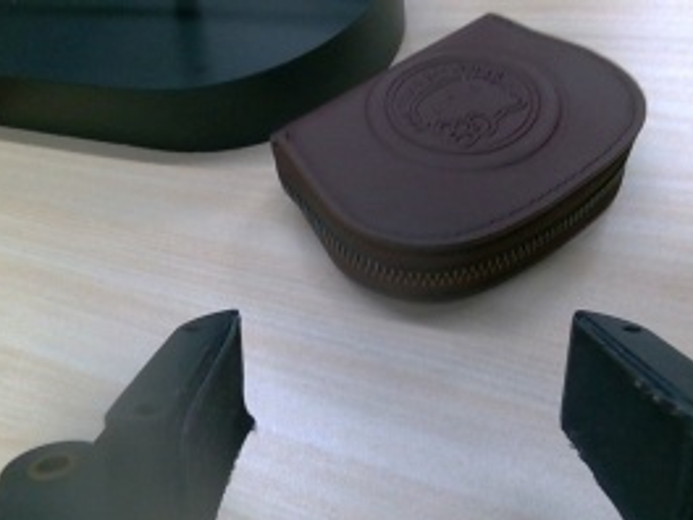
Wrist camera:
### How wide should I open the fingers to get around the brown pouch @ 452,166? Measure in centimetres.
10.8 centimetres

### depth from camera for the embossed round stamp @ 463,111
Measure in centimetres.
17.5 centimetres

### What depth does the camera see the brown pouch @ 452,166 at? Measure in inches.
6.4 inches

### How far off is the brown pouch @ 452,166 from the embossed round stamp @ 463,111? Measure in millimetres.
24 millimetres

